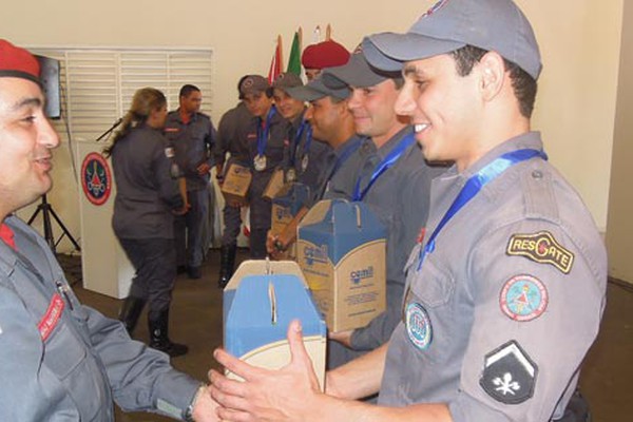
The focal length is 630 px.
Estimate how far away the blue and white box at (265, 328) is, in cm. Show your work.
Endpoints: (243, 261), (323, 388)
True size ≈ 25.0 cm
Size in the image = √((323 − 243)² + (388 − 261)²) = 150 px
Depth = focal length × true size ÷ size in the image = 630 × 25.0 ÷ 150 = 105.0 cm
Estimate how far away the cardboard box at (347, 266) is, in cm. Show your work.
Endpoints: (339, 199), (339, 332)
True size ≈ 39.6 cm
Size in the image = 332 − 199 = 133 px
Depth = focal length × true size ÷ size in the image = 630 × 39.6 ÷ 133 = 187.6 cm
